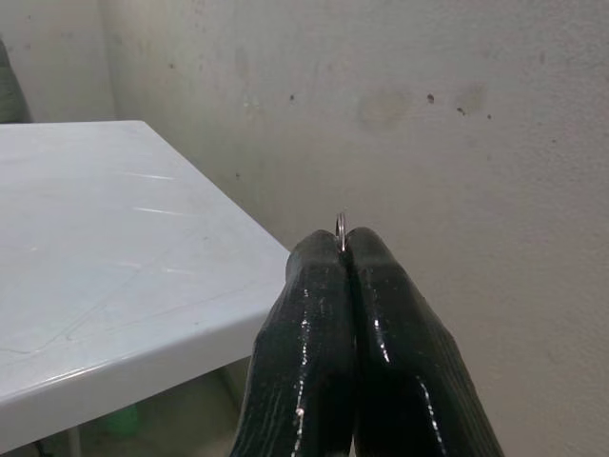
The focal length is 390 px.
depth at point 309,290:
6.8 centimetres
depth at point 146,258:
37.5 centimetres
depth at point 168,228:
43.0 centimetres
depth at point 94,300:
31.5 centimetres
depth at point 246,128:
71.9 centimetres
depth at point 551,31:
26.5 centimetres
